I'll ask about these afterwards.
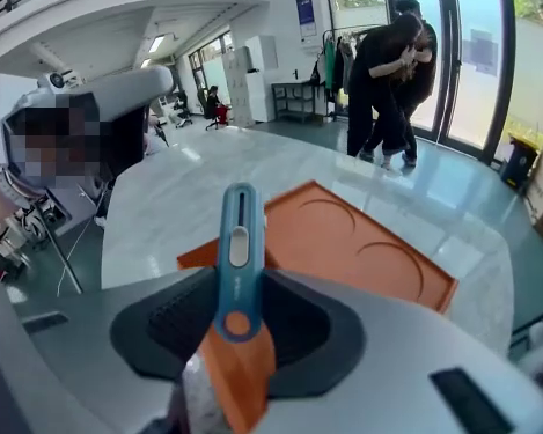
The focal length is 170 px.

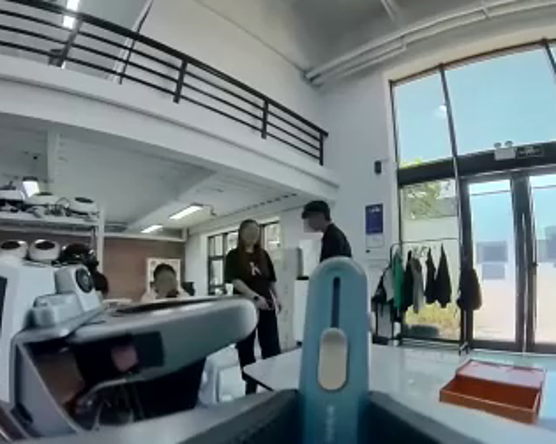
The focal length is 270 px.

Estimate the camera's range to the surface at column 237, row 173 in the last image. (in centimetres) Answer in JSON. {"answer_cm": 347}
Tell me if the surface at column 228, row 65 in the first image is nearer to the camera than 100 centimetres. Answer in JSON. {"answer": false}
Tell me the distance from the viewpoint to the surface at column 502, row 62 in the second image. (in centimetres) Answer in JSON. {"answer_cm": 285}
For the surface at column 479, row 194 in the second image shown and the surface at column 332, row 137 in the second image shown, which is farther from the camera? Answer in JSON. {"answer": "surface at column 332, row 137 in the second image shown"}
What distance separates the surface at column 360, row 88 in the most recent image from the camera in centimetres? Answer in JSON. {"answer_cm": 433}
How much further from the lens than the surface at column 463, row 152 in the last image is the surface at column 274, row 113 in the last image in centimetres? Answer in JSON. {"answer_cm": 80}
